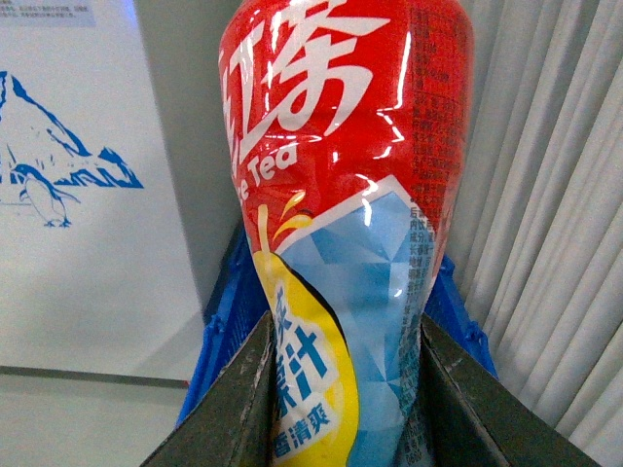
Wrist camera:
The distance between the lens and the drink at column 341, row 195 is 2.7 in.
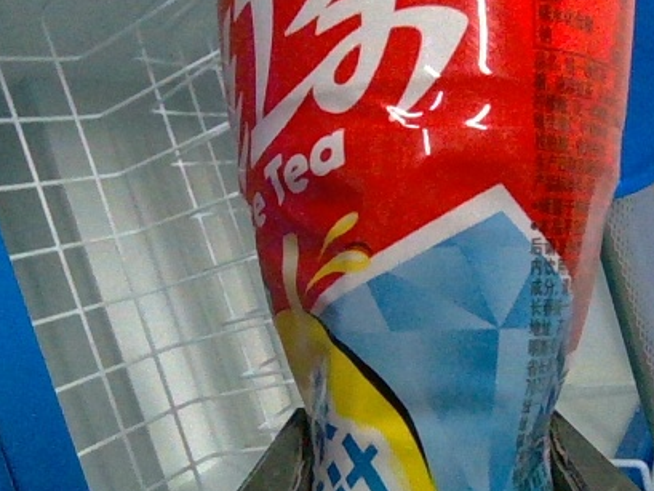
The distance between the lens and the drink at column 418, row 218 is 2.7 in.
